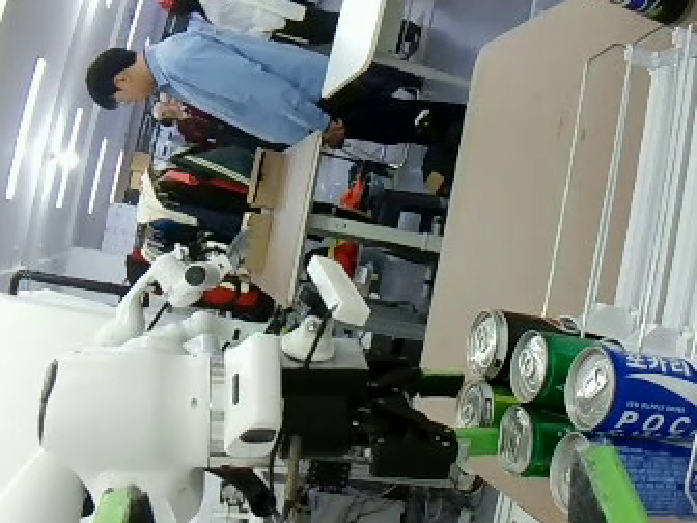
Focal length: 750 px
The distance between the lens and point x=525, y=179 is 0.894 meters.
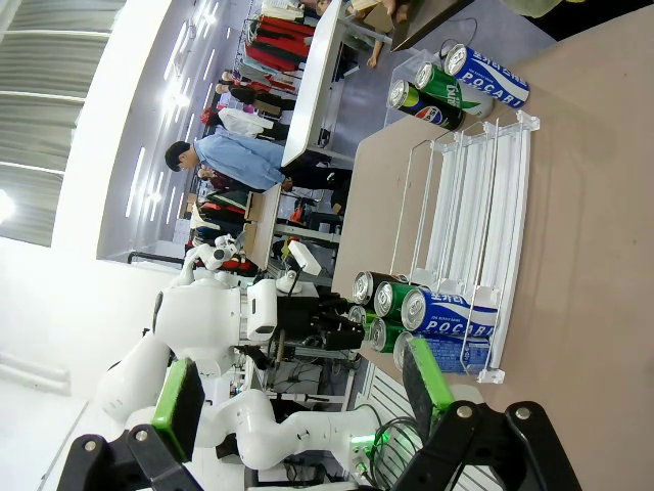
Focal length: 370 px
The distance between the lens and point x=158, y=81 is 3.691 meters.
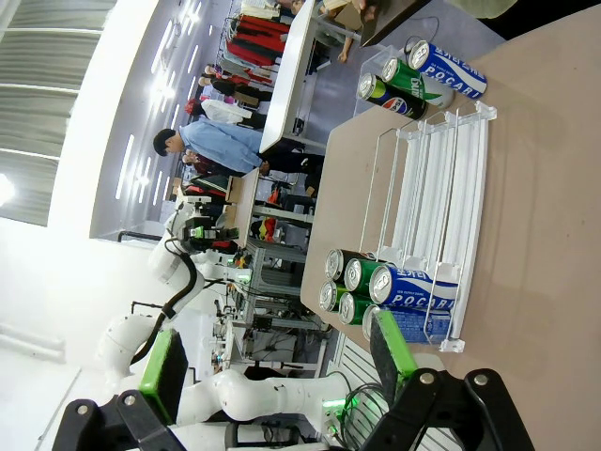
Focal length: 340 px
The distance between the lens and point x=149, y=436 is 0.075 meters.
